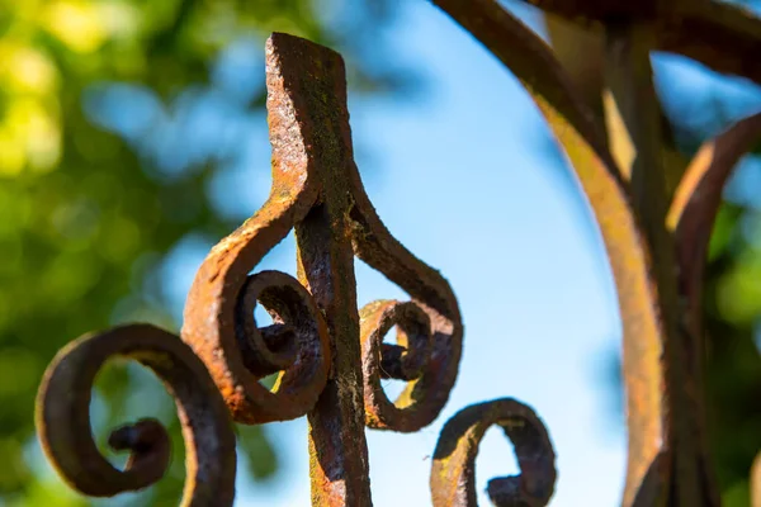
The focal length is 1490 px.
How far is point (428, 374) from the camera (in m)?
0.657
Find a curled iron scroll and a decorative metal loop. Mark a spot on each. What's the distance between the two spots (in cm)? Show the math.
Curled iron scroll: pixel (273, 289), depth ≈ 57.0 cm
Decorative metal loop: pixel (283, 342), depth ≈ 57.6 cm
Gap across the image ≈ 2.1 cm
Depth gap = 57.6 − 57.0 = 0.6 cm
Straight-line distance = √(gap across the image² + depth gap²) = √(2.1² + 0.6²) = 2.2 cm
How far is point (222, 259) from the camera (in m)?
0.551
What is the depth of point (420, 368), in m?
0.654
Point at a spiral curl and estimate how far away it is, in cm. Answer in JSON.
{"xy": [395, 363], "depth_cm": 64.8}
